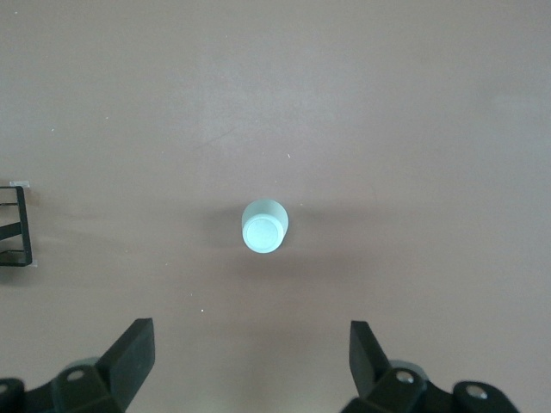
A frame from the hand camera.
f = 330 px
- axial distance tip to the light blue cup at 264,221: 29.2 cm
